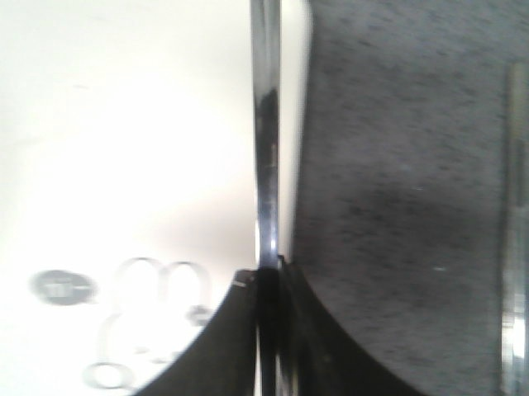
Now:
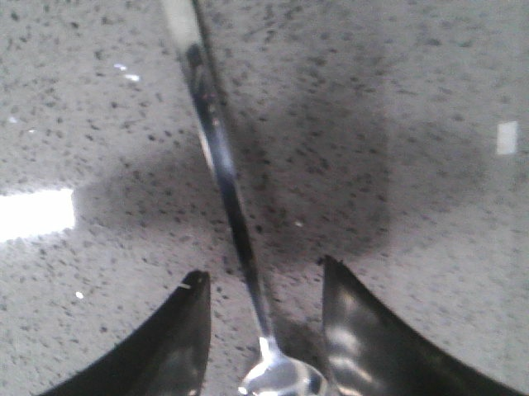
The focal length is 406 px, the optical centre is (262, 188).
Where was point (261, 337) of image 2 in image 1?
out of view
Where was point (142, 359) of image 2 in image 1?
on the gripper
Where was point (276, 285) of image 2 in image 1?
out of view
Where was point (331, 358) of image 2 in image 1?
on the gripper
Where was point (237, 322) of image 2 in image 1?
out of view
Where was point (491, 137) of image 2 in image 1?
out of view
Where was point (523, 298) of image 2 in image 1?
out of view
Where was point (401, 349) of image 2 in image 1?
on the gripper
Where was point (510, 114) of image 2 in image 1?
out of view
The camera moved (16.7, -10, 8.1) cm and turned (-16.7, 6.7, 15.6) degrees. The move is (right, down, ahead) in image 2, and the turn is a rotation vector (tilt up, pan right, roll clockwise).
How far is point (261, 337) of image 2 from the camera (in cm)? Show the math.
In image 1: out of view, so can't triangulate
Depth by eye ≈ 15.3 cm
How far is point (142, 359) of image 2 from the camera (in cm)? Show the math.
In image 1: it moves with the camera, so can't triangulate
Depth by eye ≈ 7.2 cm
